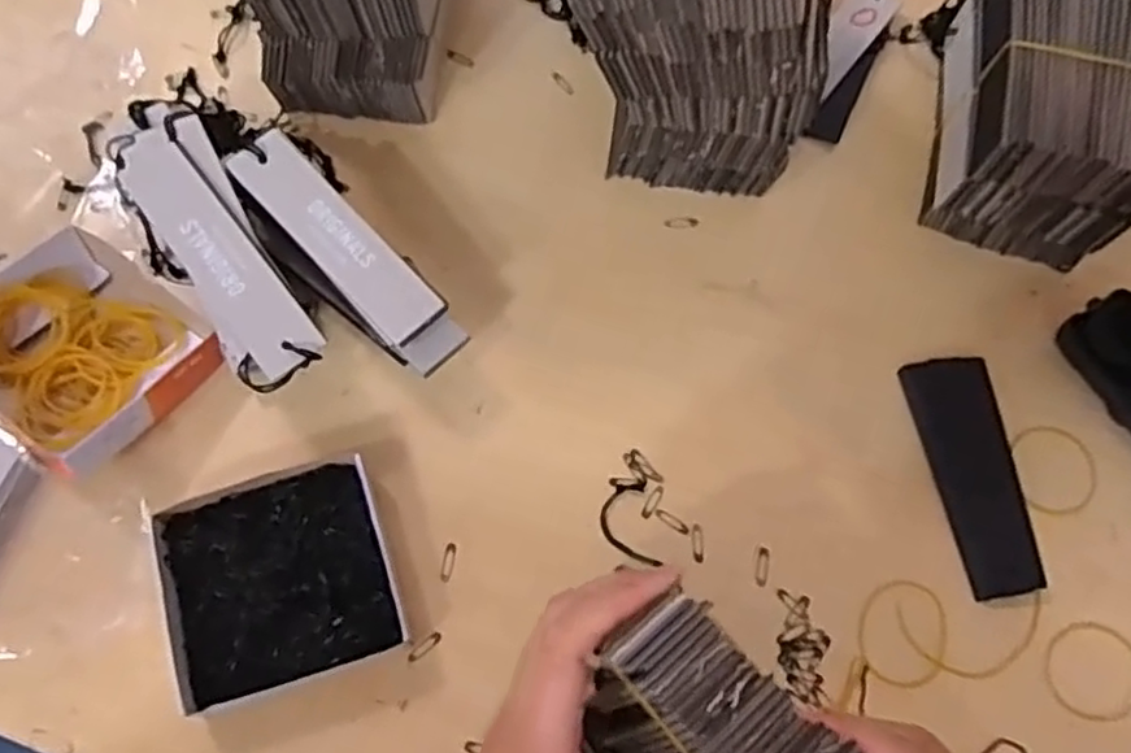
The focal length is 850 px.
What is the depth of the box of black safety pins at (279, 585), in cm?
41.6
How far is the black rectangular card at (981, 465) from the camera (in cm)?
44.9
